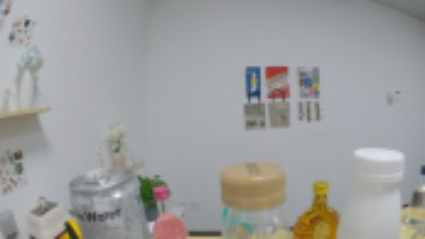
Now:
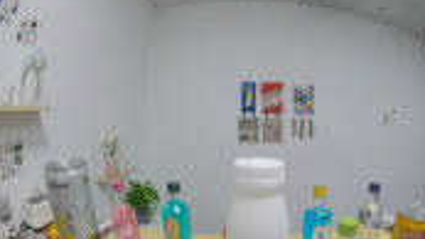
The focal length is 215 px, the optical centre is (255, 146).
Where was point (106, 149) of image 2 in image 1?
[111, 145]
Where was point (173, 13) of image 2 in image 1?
[169, 2]
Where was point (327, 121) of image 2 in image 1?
[333, 104]
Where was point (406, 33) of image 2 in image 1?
[405, 15]
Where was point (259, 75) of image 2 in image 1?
[262, 60]
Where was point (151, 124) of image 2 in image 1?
[153, 116]
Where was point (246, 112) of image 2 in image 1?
[252, 97]
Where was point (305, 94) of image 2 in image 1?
[310, 77]
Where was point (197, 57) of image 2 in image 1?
[198, 45]
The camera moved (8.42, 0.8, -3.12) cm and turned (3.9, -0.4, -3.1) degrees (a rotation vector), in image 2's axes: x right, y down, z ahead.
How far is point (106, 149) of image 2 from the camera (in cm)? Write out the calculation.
In image 1: (111, 145)
Lens distortion: too large to triangulate
Depth ≈ 121.6 cm
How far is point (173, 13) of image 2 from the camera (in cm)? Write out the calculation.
In image 1: (169, 2)
Lens distortion: too large to triangulate
Depth ≈ 183.0 cm
